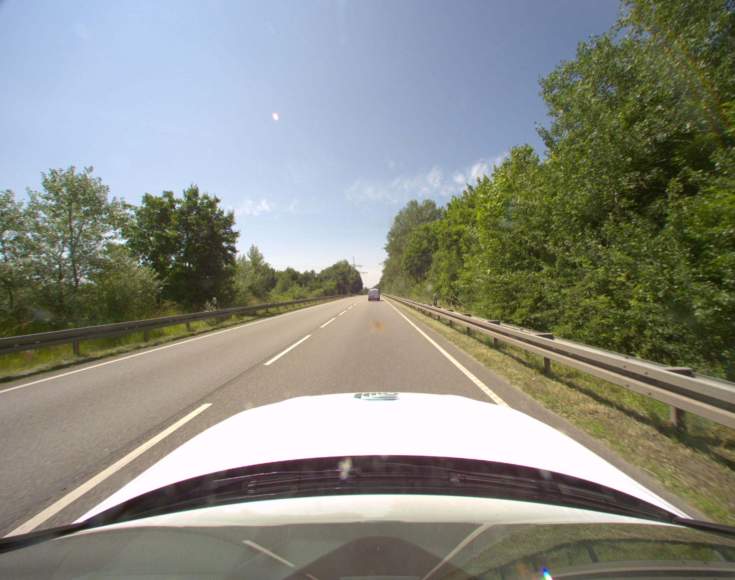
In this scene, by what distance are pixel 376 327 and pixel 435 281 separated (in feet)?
49.6

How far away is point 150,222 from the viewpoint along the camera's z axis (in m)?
17.4

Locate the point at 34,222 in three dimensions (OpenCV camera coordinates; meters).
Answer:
(-12.16, -2.34, 9.90)

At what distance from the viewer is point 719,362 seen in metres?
4.08

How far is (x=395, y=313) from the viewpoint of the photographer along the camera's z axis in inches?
705

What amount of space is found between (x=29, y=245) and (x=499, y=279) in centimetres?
1630

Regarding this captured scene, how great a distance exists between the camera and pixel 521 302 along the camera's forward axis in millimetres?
8071

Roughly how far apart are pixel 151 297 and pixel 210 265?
163 inches

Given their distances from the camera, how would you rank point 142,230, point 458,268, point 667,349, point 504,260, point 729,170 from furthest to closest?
1. point 458,268
2. point 142,230
3. point 504,260
4. point 667,349
5. point 729,170

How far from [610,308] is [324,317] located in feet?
42.5

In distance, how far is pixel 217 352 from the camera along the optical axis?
23.4 ft

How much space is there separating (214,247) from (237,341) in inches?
535

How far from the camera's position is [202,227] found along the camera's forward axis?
17.6 meters

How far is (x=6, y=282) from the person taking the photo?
8106mm

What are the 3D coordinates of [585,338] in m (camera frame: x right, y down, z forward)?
(4.62, 1.07, 5.99)

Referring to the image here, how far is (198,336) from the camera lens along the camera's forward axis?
32.3ft

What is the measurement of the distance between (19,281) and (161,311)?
614 cm

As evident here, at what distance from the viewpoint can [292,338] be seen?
9064 mm

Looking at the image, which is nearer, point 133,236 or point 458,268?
point 133,236

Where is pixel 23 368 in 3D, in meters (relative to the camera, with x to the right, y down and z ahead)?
(-7.20, 1.64, 5.67)

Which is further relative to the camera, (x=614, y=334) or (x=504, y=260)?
(x=504, y=260)

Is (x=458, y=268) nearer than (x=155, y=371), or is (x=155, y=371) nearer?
(x=155, y=371)

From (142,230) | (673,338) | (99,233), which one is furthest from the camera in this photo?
(142,230)
